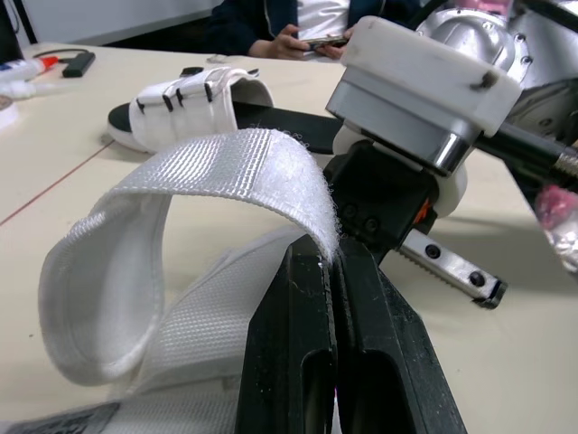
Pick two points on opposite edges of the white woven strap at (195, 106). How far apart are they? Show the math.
Physical span ≈ 13.7 cm
Edges: (131, 124), (266, 88)
Apparent span = √((266 − 131)² + (124 − 88)²) = 140 px
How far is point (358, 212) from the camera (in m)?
0.137
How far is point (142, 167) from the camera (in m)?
0.082
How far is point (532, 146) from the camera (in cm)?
9.8
